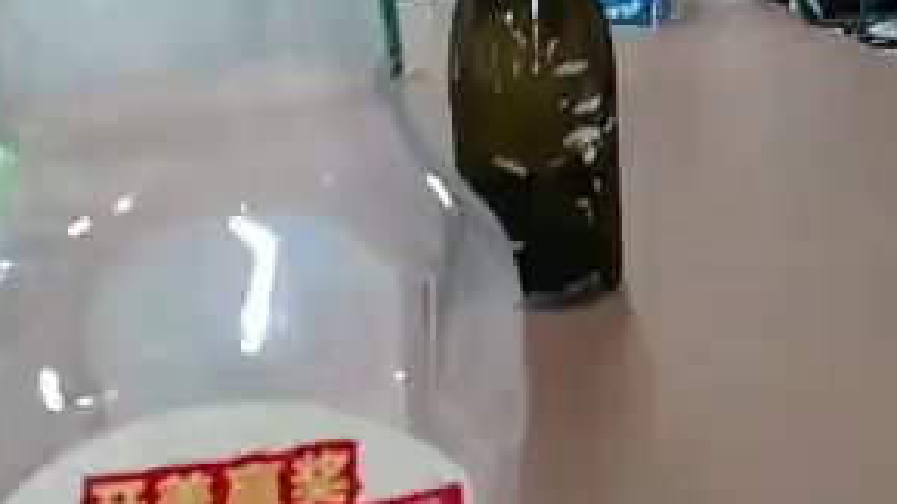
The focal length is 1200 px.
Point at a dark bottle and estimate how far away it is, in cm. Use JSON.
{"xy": [533, 97], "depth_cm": 58.3}
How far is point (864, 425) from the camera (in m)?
0.468
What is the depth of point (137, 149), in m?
0.105
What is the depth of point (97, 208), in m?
0.104
